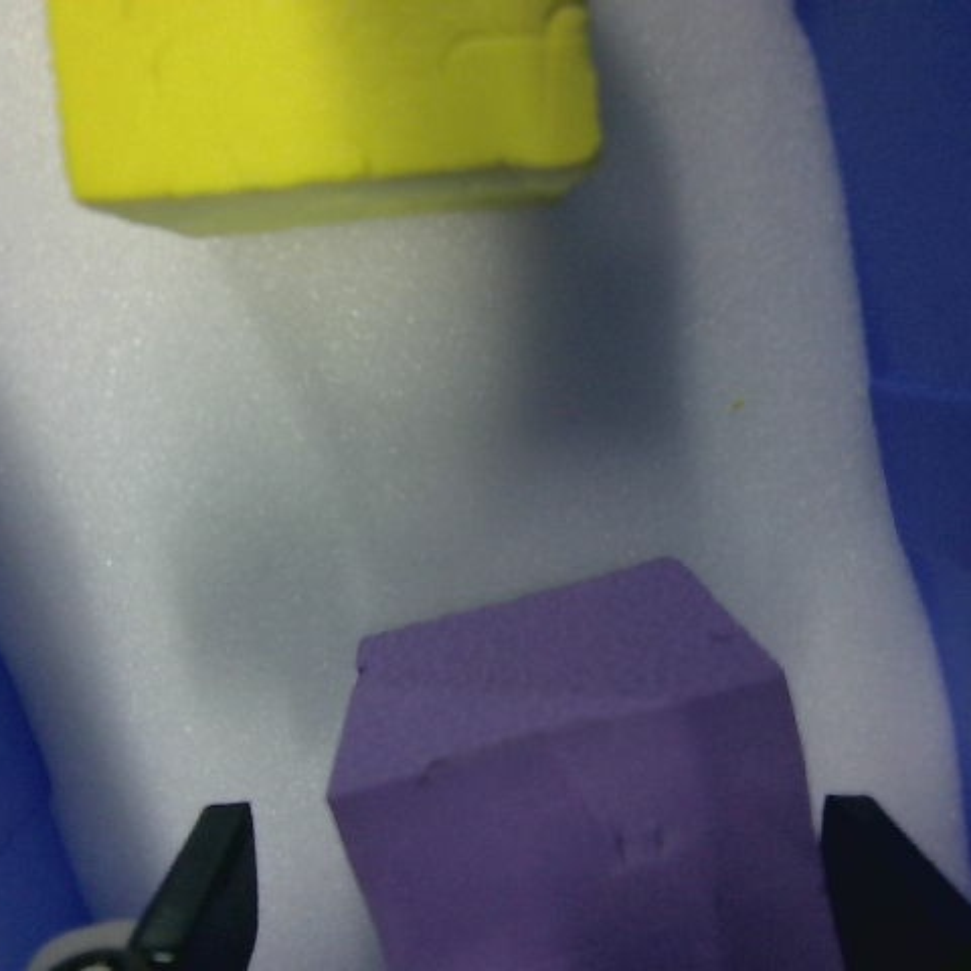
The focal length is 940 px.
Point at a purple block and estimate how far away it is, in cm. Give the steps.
Position in the image: (575, 769)
Endpoints: (343, 837), (801, 755)
Size in pixels = sqrt((801 - 343)**2 + (837 - 755)**2) = 465 px
Real size ~ 6.4 cm
Distance from the camera = focal length * real size / size in pixels = 940 * 6.4 / 465 = 12.9 cm
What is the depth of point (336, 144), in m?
0.10
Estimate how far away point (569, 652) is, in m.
0.15
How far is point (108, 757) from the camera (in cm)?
17.4
